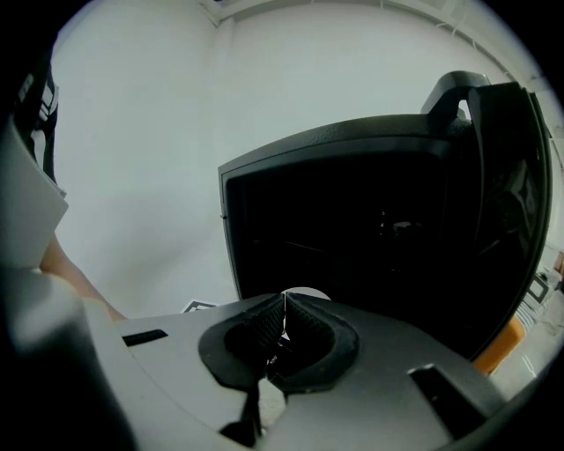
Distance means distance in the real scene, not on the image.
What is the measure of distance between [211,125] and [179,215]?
0.644 m

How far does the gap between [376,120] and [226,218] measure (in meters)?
0.295

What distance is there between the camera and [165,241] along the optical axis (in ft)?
1.985

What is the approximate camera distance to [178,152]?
60.8 centimetres

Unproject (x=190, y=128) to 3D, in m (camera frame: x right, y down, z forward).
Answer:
(-0.592, -0.623, 0.630)

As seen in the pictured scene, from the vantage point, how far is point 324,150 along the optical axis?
121 mm

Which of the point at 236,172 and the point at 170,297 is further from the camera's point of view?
the point at 170,297

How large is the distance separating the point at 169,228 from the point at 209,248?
296 millimetres

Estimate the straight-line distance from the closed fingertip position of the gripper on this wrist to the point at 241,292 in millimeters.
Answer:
269

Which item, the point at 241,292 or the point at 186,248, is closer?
the point at 241,292

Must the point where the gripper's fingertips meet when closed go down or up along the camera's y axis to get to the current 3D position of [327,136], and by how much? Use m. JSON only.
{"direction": "up", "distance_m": 0.142}

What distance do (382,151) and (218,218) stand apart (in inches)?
38.02

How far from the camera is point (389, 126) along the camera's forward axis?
0.076m

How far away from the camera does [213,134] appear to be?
2.407 feet

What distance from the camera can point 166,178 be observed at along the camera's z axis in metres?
0.582

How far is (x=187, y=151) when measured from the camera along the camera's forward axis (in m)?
0.648

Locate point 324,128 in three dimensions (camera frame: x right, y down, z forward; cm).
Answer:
(4.1, -9.9, 11.4)

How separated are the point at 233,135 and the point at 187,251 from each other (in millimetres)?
774

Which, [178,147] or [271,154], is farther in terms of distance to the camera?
[178,147]

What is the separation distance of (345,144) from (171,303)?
1066mm

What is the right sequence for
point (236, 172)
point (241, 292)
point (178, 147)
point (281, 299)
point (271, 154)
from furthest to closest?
point (178, 147)
point (241, 292)
point (236, 172)
point (271, 154)
point (281, 299)

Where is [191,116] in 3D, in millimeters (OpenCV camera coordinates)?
(-595, -706, 611)

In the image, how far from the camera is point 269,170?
18.5 centimetres

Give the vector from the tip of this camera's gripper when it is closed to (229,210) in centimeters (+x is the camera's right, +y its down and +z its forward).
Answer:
(-11.0, -8.5, 16.7)

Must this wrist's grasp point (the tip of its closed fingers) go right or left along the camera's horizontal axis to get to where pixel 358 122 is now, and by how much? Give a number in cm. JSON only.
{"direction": "right", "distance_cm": 7.3}

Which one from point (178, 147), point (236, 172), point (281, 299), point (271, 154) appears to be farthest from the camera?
point (178, 147)

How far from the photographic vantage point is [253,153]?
0.189 meters
